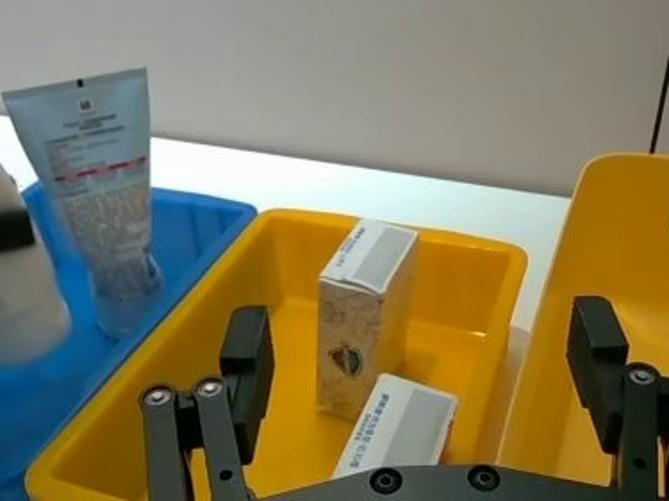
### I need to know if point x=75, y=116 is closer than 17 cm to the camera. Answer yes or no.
no

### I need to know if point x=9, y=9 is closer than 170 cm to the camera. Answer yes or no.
yes

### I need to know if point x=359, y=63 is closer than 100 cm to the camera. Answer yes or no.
yes

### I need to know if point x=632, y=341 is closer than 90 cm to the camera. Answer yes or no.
yes

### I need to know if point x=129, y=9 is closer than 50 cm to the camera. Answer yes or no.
no

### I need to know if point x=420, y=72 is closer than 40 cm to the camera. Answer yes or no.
no

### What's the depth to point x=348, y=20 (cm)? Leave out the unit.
56.5

